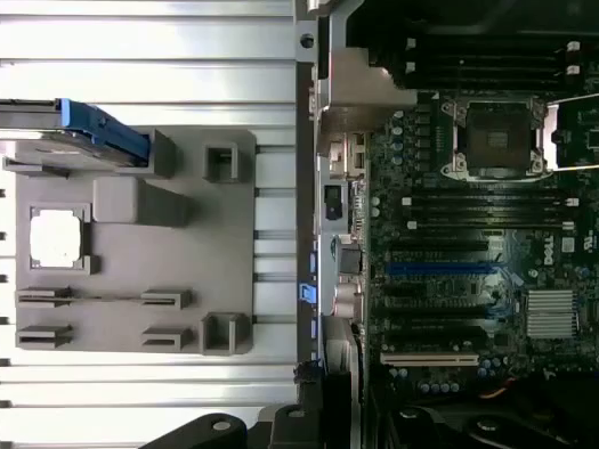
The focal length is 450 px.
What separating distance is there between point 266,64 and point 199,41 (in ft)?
0.22

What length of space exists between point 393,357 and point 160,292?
0.702 feet

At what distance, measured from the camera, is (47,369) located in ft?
1.40

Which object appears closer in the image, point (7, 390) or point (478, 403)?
point (478, 403)

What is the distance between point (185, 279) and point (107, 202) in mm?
153

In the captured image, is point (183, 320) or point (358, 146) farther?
point (183, 320)

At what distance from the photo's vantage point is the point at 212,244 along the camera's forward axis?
0.42m

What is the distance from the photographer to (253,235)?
42.0 cm

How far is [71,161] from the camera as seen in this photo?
36.0cm

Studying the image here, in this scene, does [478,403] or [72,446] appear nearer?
[478,403]

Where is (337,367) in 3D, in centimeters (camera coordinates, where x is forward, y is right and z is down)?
(14.3, 1.2, 4.7)

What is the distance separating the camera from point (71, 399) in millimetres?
423

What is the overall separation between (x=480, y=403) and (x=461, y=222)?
0.16 meters

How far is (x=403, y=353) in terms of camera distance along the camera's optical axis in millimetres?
390

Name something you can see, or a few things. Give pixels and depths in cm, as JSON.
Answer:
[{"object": "motherboard", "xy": [503, 256], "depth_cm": 39.6}]

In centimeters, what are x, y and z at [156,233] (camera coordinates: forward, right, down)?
(41.8, -13.0, 0.8)

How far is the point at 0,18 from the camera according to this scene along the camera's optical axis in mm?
436

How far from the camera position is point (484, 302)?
39.6 centimetres
